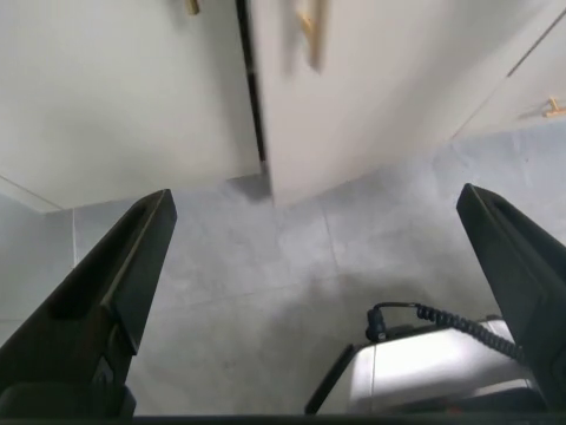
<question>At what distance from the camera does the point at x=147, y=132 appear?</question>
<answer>0.571 m</answer>
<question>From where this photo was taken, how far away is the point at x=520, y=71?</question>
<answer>0.606 m</answer>
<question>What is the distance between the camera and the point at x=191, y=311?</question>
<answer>0.813 m</answer>
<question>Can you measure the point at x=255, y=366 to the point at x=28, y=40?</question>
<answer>0.671 m</answer>
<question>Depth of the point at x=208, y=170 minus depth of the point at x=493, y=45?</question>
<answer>0.207 m</answer>
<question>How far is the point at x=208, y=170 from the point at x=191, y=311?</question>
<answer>0.304 m</answer>
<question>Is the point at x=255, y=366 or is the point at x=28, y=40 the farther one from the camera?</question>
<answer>the point at x=255, y=366</answer>
